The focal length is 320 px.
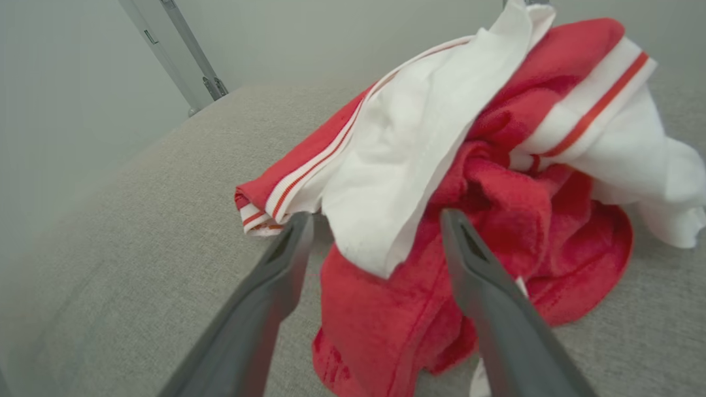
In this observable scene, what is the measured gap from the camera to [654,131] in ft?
0.353

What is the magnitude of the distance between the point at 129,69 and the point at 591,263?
99.2 cm

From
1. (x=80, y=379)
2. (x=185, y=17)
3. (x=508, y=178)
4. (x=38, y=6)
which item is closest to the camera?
(x=508, y=178)

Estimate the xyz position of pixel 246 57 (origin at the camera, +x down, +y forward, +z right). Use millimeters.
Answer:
(-441, 1011, -335)

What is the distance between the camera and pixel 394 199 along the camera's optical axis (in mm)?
116

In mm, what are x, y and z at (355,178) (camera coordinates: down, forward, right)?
(-8, 135, 1)

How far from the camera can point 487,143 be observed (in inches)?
4.46

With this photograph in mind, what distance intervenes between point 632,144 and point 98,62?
0.982 meters

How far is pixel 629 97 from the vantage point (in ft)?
0.359

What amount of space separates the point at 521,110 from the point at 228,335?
109 mm

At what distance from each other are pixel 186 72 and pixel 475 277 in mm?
1260

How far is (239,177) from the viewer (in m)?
0.312

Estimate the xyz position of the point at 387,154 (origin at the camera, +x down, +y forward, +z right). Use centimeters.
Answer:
(-1.8, 13.2, 1.4)

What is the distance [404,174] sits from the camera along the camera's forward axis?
0.397 feet

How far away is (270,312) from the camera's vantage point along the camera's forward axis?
78 millimetres

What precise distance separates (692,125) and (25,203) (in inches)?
42.01

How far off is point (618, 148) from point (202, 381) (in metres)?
0.137

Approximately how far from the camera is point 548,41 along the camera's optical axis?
0.389 ft

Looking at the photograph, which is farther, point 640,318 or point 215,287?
point 215,287

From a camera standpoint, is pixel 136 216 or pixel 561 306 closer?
pixel 561 306

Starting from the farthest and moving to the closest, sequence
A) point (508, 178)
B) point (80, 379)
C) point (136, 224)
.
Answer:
point (136, 224), point (80, 379), point (508, 178)

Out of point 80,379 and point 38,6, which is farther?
point 38,6

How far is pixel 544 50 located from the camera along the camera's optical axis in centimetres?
11.7
